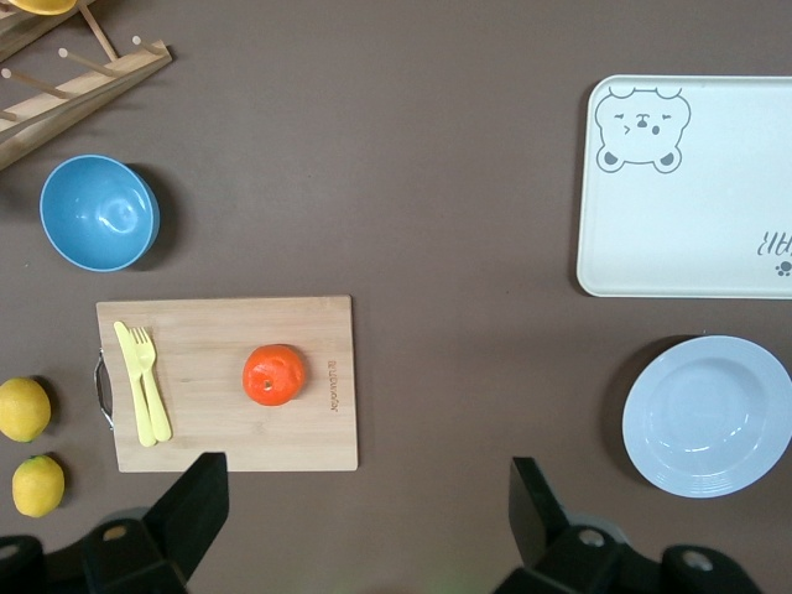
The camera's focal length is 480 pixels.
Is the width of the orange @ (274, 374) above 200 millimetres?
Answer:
no
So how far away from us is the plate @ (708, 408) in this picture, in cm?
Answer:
The depth is 63.4 centimetres.
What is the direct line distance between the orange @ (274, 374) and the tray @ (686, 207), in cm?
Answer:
Just about 54.7 centimetres.
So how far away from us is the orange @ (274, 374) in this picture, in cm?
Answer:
Somewhere near 57.2 centimetres.
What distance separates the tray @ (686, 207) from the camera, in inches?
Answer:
The depth is 23.3 inches.
